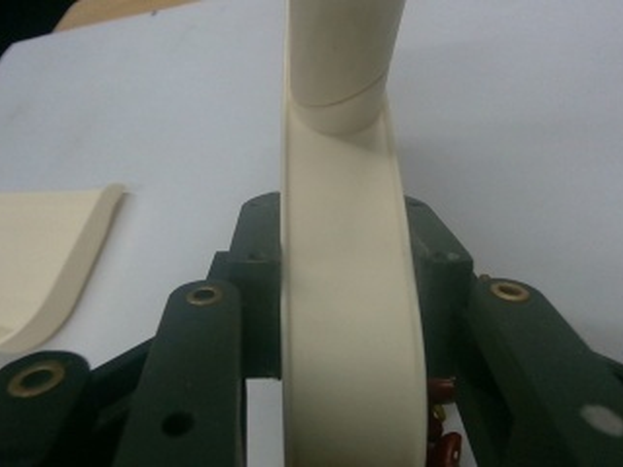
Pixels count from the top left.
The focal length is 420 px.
The dustpan at (8, 263) lies at roughly 25.1 centimetres from the camera.
From the viewpoint of this photo, the surface at (320, 429) is 6.9 centimetres away.
From the camera's viewpoint, the closer of the surface at (146, 119) and the surface at (546, 213) is the surface at (546, 213).
